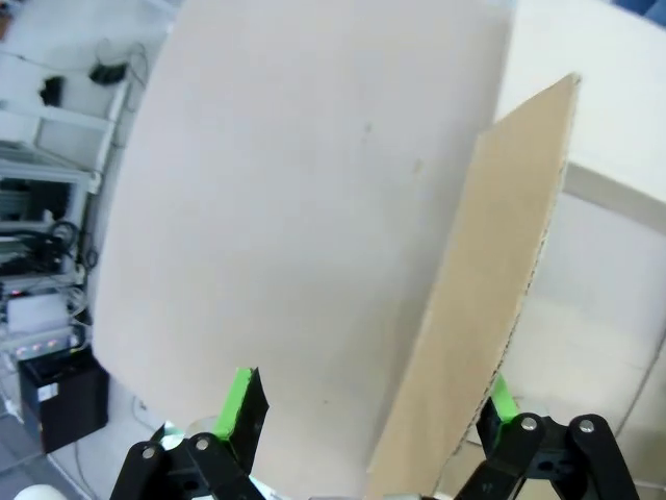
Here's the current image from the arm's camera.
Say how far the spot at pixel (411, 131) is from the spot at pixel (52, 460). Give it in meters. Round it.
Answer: About 3.41 m apart.
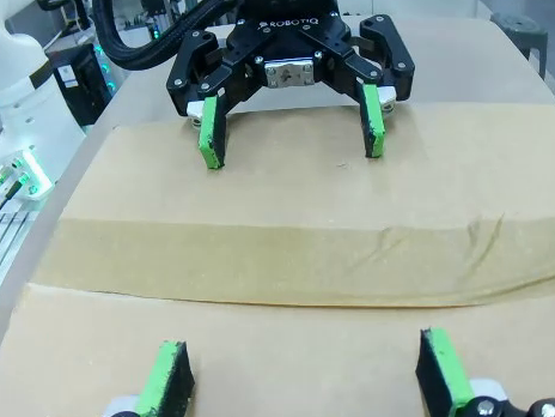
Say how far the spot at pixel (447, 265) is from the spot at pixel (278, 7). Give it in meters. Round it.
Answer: About 0.19 m apart.
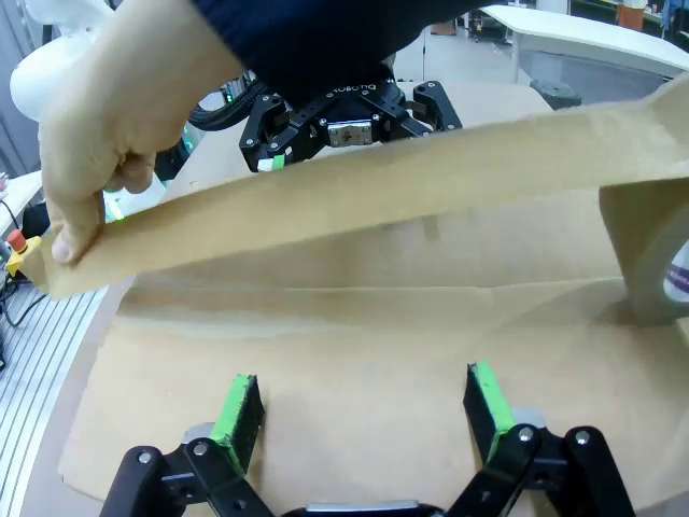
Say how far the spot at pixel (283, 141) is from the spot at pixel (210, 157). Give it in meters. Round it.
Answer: About 0.35 m apart.
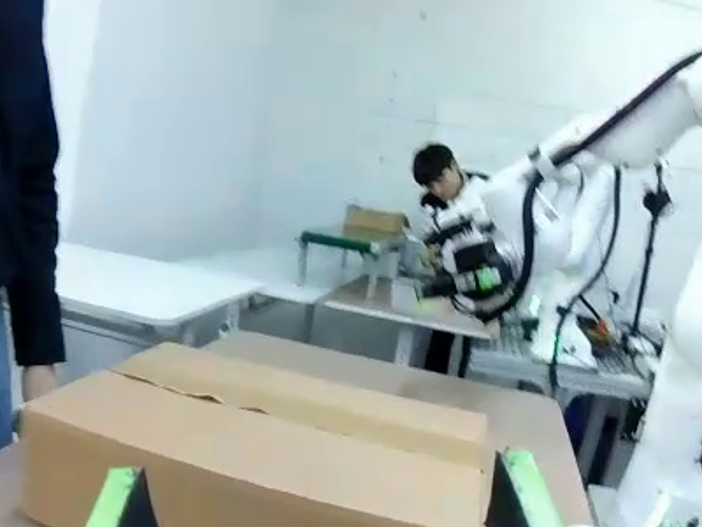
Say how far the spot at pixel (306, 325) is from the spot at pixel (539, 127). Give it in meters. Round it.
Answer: About 1.55 m apart.
